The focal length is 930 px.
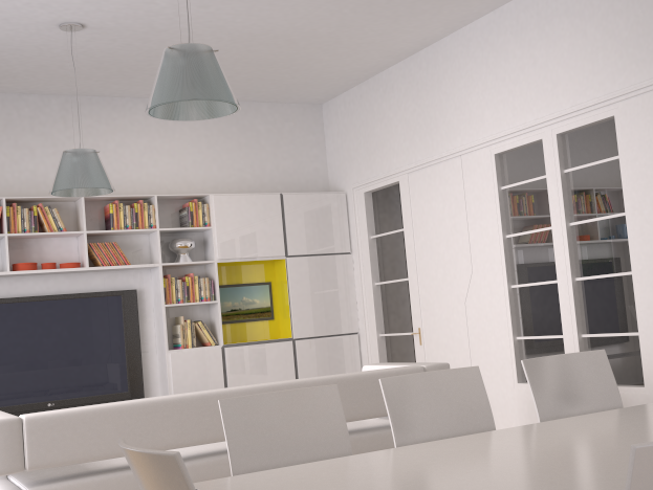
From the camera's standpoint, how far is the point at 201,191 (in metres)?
9.42

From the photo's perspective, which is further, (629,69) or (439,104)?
(439,104)

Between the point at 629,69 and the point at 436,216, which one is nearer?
the point at 629,69

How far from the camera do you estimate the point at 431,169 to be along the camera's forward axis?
27.1 ft

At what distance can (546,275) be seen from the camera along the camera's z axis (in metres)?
6.98

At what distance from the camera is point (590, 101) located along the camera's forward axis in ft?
21.0

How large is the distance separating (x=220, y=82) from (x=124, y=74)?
4159 millimetres

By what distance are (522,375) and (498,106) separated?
2150 millimetres

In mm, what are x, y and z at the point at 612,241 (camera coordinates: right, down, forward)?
(1981, -26, 6343)

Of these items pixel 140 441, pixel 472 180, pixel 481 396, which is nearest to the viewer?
pixel 481 396

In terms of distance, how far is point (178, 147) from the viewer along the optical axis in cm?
936

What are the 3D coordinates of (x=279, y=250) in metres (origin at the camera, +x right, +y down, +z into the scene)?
(-0.47, 0.06, 9.29)

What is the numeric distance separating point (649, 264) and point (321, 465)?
3778 mm

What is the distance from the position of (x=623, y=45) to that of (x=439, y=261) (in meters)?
2.74

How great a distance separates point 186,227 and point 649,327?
457 cm

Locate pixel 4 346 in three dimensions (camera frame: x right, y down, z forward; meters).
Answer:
(-2.81, 0.88, 8.28)

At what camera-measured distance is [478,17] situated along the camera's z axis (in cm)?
750

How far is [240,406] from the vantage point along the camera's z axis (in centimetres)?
336

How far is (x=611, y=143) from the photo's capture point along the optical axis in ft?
20.7

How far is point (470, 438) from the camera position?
3194mm

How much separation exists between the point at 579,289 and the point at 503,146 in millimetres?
1356

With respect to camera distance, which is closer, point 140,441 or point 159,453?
point 159,453

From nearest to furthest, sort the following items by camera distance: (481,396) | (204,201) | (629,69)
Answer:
(481,396) → (629,69) → (204,201)
